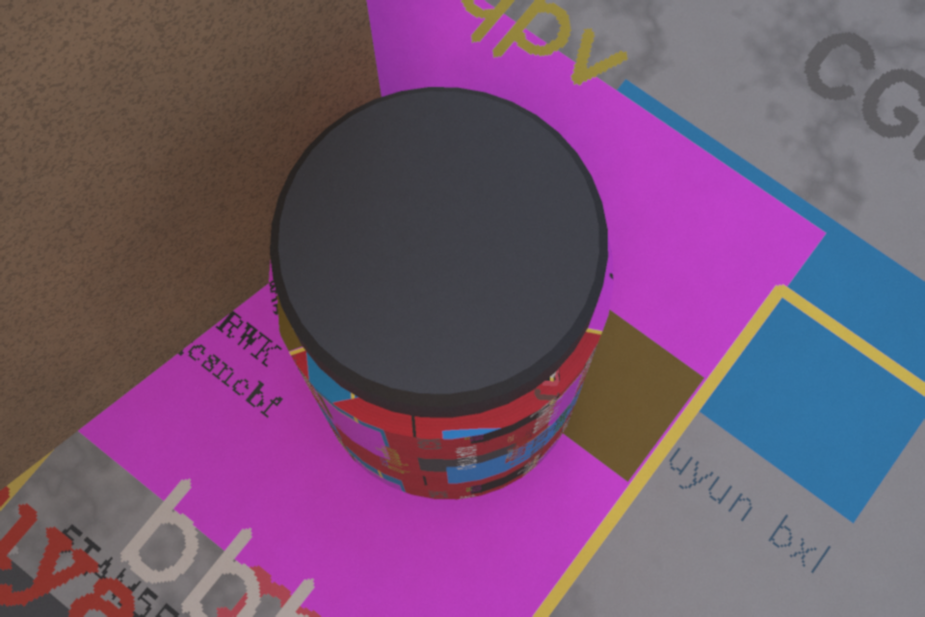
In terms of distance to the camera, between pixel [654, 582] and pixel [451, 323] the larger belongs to pixel [654, 582].
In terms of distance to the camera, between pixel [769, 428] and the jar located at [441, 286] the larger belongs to pixel [769, 428].
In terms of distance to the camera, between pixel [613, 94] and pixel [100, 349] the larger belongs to pixel [613, 94].
